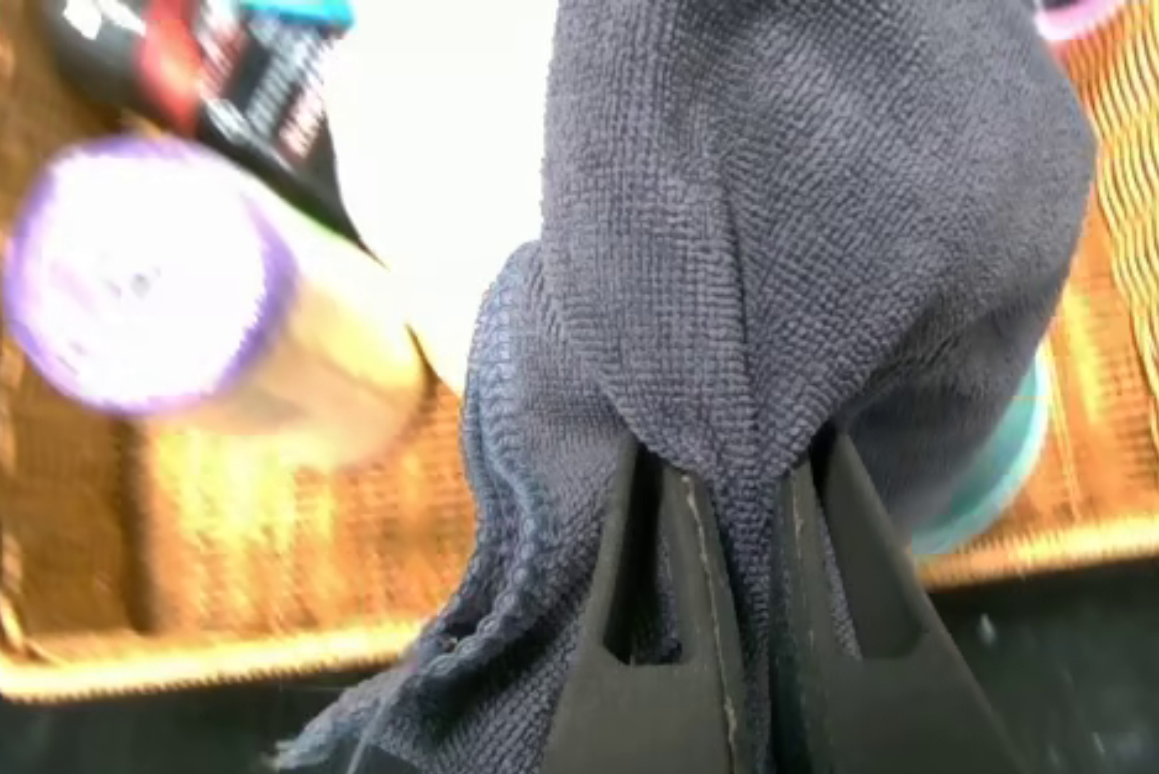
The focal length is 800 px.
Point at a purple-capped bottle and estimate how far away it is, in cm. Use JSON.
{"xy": [198, 312], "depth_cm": 17.6}
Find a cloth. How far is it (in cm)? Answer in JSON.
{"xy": [787, 275], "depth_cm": 10.2}
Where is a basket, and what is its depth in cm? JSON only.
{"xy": [161, 567], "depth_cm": 28.0}
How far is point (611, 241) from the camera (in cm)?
10.0
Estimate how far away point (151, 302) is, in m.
0.175
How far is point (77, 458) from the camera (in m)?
0.261
